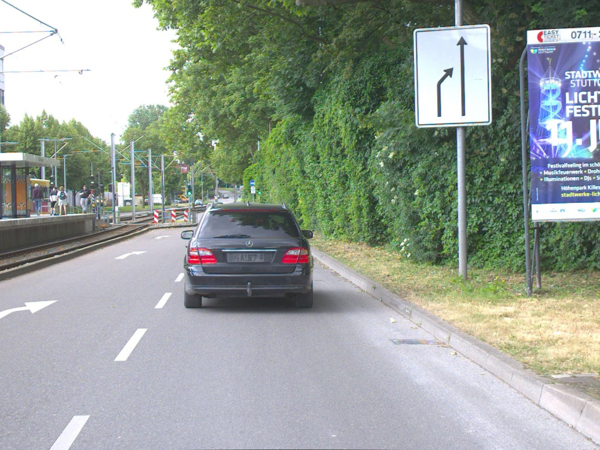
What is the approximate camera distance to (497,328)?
44.3 ft

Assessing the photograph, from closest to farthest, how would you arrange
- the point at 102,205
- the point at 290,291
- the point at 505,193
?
the point at 290,291 → the point at 505,193 → the point at 102,205

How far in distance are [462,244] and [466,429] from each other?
1551 centimetres

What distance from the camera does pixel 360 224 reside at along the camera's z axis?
118 feet

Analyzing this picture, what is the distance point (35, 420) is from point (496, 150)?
15686 millimetres

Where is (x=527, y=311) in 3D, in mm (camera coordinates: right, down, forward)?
(2707, 1023, 15317)

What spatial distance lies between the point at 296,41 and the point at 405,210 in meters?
14.4

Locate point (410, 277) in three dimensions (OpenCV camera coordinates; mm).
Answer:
(1907, 901, 22239)

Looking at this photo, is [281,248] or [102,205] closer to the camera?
[281,248]

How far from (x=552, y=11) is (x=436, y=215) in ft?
17.5

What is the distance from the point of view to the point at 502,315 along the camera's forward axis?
14.9m

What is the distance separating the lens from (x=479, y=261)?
2340 cm

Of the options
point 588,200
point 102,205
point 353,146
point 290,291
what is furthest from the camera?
point 102,205

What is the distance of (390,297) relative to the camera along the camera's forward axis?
63.5 feet

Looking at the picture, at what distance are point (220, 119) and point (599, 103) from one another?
196ft

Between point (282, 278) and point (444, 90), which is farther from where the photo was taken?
point (444, 90)

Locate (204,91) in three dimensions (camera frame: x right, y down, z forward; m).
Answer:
(-5.51, -7.67, 74.09)

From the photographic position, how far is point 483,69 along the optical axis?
2084 centimetres

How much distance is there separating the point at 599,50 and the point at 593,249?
5256mm

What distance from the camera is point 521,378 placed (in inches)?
405

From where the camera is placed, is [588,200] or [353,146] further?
[353,146]

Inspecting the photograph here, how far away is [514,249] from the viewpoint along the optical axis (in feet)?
75.8

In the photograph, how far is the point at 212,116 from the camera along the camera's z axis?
75.5 meters
